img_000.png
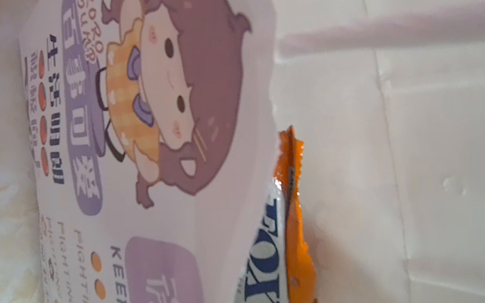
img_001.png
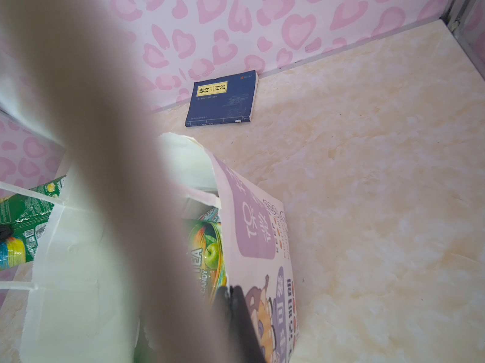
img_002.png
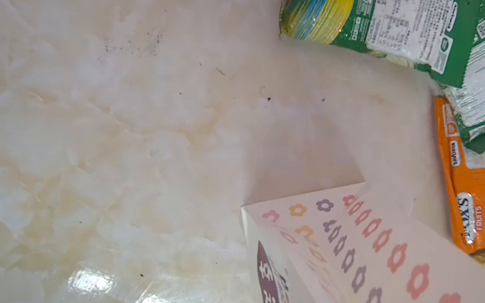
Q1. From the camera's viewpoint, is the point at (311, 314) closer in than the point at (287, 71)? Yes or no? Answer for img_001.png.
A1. yes

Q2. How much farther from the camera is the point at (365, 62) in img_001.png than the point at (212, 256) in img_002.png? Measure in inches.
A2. 5

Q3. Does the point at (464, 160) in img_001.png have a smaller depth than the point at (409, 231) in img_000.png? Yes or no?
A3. no

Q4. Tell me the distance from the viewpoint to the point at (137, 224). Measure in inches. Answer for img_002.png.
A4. 13

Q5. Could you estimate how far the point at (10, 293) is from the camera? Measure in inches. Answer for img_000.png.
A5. 11

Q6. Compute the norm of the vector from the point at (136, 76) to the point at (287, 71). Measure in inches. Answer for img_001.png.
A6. 16

